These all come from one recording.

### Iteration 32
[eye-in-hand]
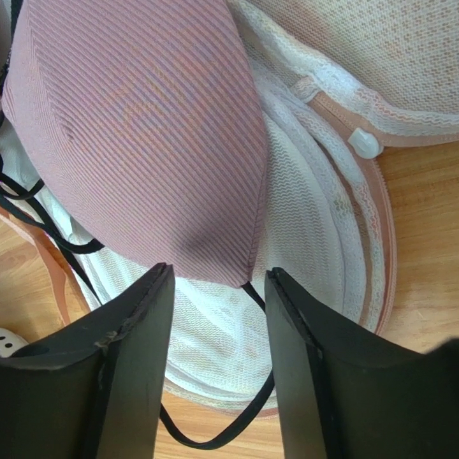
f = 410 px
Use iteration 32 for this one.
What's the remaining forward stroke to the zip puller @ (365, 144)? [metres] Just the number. 0.017

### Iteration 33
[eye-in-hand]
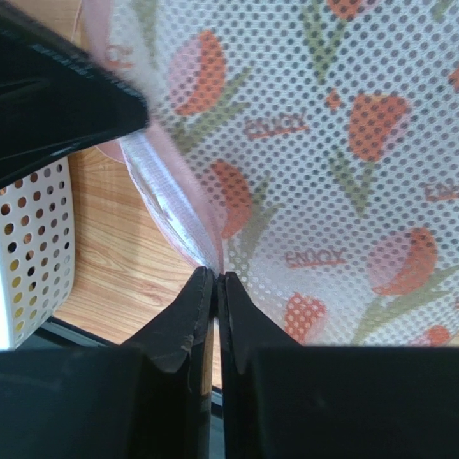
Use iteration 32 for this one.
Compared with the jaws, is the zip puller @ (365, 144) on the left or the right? right
